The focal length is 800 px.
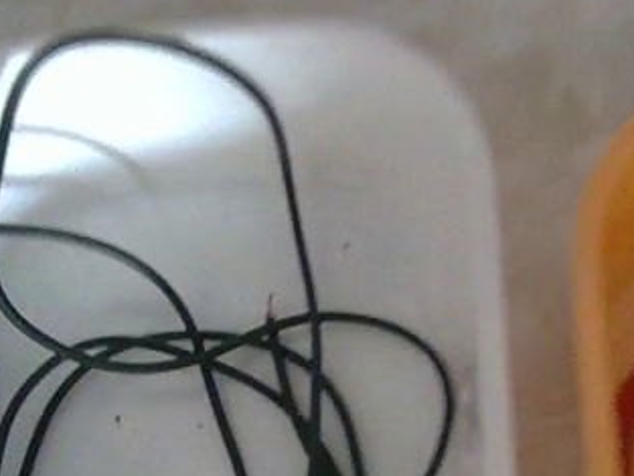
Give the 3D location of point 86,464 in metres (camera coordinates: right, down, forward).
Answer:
(-0.068, 0.067, 0.237)

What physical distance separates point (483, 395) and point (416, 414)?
0.209 feet

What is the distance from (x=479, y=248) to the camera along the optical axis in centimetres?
17.7

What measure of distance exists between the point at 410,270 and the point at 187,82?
0.09 m

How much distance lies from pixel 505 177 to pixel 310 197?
6.2 centimetres

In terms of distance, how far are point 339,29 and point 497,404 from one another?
10.1cm

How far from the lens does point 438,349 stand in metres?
0.23

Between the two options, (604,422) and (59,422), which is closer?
(604,422)

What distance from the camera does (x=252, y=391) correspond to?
23.8cm

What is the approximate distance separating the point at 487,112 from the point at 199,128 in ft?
0.31

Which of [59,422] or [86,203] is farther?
[86,203]

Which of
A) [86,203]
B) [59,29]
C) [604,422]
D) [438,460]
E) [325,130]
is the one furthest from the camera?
[59,29]

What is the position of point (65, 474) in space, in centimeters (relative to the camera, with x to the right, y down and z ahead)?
(-7.4, 7.0, 23.7)

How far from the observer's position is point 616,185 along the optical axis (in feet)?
0.59

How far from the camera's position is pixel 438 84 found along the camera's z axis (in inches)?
7.64

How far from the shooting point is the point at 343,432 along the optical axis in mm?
229

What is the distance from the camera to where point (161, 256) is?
0.26m

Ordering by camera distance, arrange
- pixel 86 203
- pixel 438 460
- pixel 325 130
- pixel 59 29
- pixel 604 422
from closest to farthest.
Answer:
pixel 604 422 → pixel 438 460 → pixel 325 130 → pixel 86 203 → pixel 59 29

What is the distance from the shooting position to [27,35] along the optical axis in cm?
30.4

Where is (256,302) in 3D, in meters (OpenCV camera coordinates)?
(-0.019, 0.020, 0.247)

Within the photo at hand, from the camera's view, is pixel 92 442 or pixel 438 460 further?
pixel 92 442

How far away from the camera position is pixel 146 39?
0.21 meters

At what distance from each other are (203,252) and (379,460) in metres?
0.09
